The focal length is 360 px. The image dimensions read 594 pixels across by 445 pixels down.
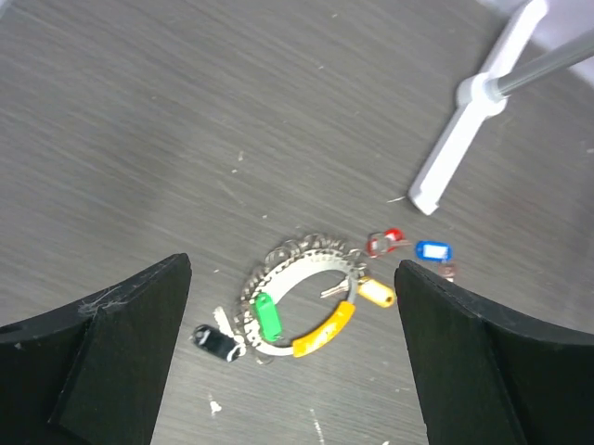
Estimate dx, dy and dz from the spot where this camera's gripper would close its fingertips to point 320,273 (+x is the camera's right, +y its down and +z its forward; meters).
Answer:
(0.027, 0.036, 0.237)

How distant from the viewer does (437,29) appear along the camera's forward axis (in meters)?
0.478

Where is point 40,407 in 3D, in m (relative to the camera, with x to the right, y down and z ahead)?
(-0.047, 0.034, 0.066)

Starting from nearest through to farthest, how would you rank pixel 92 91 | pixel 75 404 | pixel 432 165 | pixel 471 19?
1. pixel 75 404
2. pixel 92 91
3. pixel 432 165
4. pixel 471 19

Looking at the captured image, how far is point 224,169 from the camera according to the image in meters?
0.369

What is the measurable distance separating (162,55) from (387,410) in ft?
1.444

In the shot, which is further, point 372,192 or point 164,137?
point 372,192

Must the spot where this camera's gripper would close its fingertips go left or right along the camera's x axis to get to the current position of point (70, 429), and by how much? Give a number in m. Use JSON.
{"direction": "left", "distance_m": 0.046}

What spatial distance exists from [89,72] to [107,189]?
4.49 inches

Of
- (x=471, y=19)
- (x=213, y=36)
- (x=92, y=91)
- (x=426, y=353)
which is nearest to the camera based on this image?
(x=426, y=353)

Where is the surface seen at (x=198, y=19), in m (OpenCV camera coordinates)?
(-0.104, -0.217, 0.380)

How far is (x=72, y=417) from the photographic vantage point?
75 mm

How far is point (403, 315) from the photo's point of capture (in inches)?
5.52

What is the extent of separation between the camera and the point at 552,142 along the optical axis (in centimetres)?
51.8

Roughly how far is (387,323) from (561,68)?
0.324 metres

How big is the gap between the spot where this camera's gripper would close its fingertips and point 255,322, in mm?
221

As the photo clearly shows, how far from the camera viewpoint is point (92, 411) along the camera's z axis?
0.080 metres

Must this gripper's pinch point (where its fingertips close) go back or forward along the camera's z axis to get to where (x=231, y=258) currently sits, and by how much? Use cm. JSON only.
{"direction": "forward", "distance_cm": 21.0}

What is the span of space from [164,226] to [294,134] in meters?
0.167

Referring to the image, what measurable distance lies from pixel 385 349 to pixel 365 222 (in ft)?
0.465

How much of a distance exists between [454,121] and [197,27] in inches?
12.52

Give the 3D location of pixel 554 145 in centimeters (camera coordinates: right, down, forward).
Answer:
(37.2, -11.4, 51.9)

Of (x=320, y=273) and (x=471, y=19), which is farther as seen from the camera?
(x=471, y=19)

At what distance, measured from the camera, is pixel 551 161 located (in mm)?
513

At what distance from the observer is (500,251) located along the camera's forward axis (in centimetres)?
46.5

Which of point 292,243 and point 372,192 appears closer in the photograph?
point 292,243

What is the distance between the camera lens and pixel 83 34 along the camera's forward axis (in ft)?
1.127
